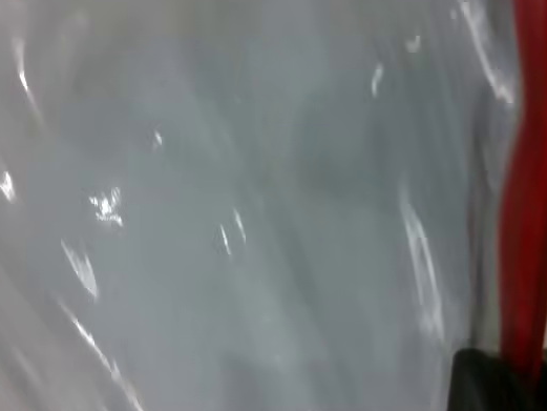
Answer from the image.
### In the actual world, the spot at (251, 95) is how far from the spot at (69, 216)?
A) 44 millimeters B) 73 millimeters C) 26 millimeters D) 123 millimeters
B

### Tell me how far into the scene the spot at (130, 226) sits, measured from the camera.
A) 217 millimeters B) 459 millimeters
A

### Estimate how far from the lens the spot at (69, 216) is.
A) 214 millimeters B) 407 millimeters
A

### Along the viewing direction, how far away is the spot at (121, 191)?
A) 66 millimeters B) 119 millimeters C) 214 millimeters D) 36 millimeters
C

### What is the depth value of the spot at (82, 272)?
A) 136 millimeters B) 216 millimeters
B

